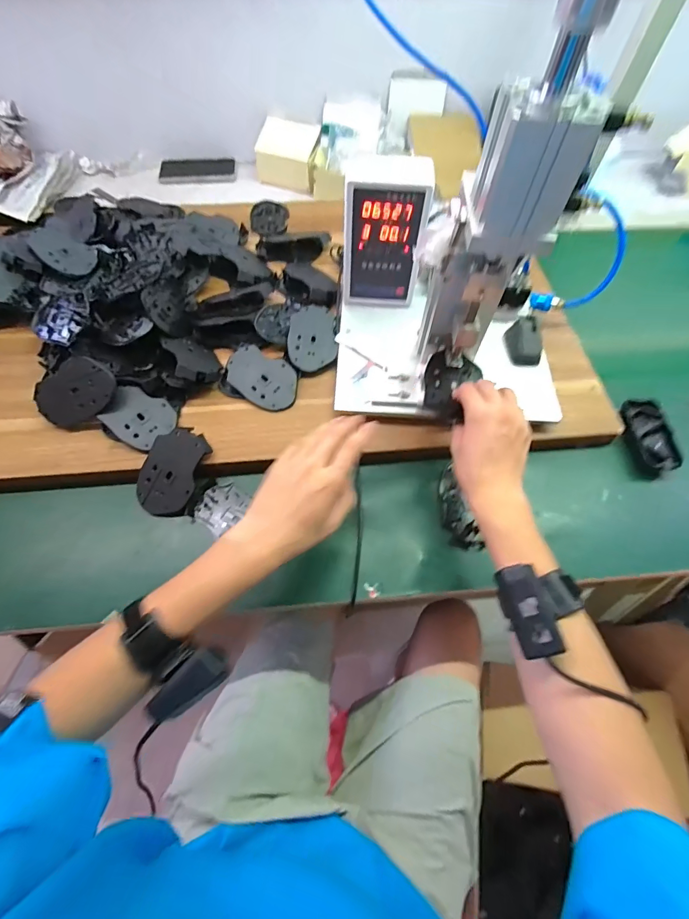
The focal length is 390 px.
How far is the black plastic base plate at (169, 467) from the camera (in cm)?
50.4
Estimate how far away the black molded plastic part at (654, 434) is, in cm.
55.1
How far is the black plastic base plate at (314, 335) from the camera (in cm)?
59.1
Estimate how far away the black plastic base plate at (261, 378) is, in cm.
56.1
